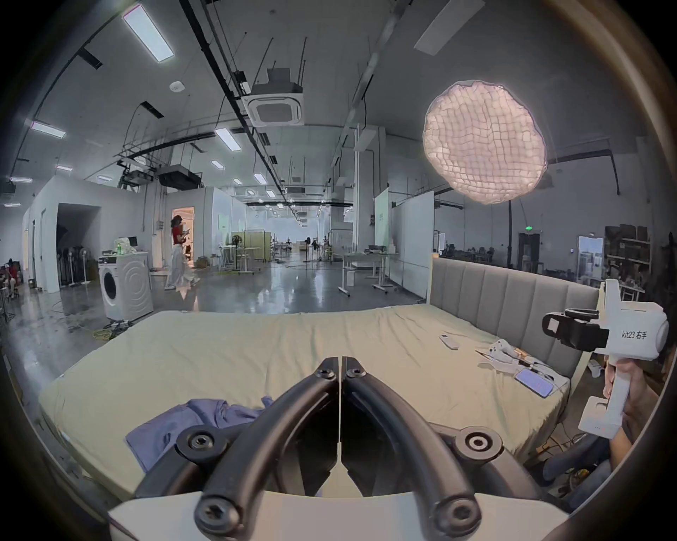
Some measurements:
Tell me the distance from the viewpoint to the spot at pixel x=276, y=236. [m]
7.0m
what depth is the spot at pixel x=341, y=228 at
[m]
7.2m
By what amount is the spot at pixel x=186, y=296 deeper than the spot at pixel x=465, y=288 (m)?
2.0m
What is the distance between the camera and the spot at pixel x=261, y=111 (m)?
2.6m
Depth estimate for the spot at pixel x=306, y=133, please. [m]
5.9m
Check whether the distance from the camera to the spot at pixel x=194, y=248 is below 10m.
Yes
How far is the spot at pixel x=276, y=236 from the spot at pixel x=186, y=296 (m)?
4.3m
